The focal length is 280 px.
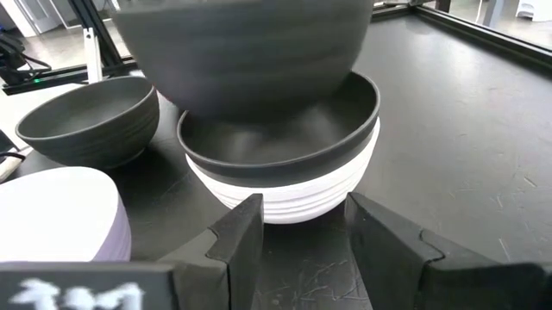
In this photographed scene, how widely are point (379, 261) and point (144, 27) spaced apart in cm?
12.8

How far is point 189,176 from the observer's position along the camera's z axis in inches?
12.42

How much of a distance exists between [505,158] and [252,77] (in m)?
0.259

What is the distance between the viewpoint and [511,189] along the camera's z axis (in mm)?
228

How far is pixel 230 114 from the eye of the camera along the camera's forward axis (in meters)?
0.152

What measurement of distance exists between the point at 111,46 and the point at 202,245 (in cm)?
77.0

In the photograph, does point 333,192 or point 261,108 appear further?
point 333,192

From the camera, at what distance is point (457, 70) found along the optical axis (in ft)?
1.328

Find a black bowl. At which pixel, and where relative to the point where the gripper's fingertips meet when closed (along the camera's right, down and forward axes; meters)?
[285, 139], offset (-0.003, -0.036, 0.163)

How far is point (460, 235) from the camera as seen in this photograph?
204 millimetres

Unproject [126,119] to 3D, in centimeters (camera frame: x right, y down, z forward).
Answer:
(-16.2, -4.0, 29.7)

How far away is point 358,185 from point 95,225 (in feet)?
0.758

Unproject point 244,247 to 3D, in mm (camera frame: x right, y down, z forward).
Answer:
(-8, 23, 71)

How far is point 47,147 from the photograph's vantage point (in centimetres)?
28.0

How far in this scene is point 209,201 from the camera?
0.279 m

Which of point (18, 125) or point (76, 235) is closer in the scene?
point (76, 235)

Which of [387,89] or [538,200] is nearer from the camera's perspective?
[538,200]

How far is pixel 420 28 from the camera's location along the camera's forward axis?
56.9cm
